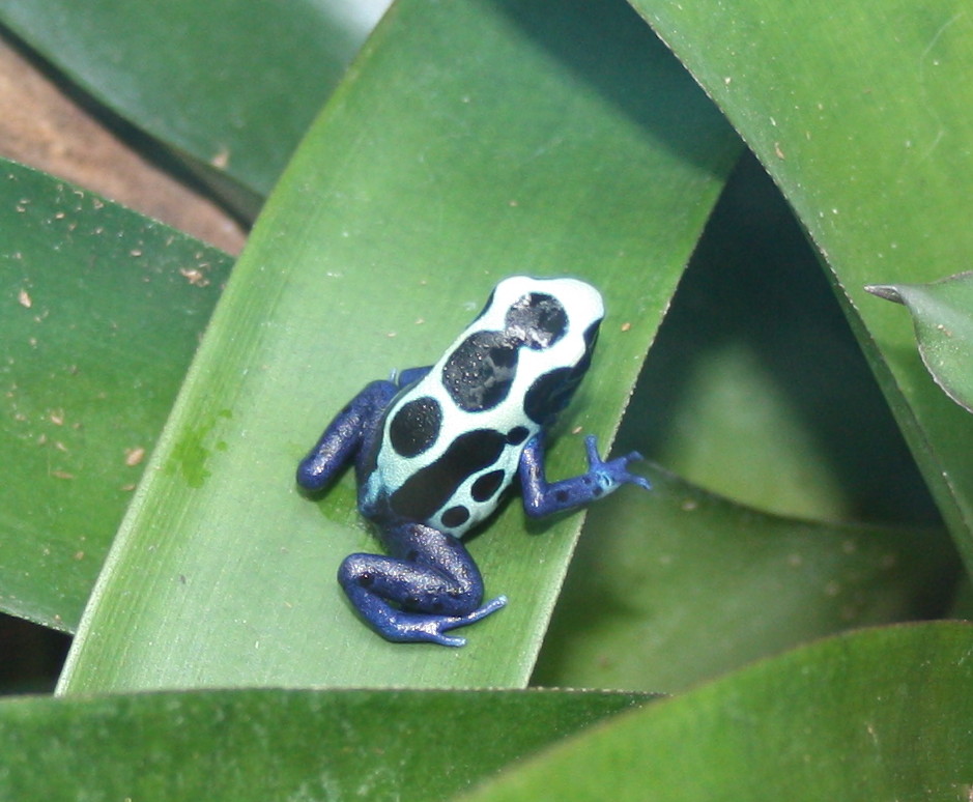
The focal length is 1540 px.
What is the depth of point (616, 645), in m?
0.202
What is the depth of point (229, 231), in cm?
26.0
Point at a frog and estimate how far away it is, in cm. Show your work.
Location: (461, 456)
Opposite edges: (362, 618), (576, 279)
Apparent size = sqrt((576 - 362)**2 + (618 - 279)**2) = 401 px
Physical size ~ 5.1 cm
Distance = focal length * physical size / apparent size = 1540 * 5.1 / 401 = 19.6 cm
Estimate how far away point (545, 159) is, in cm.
19.3
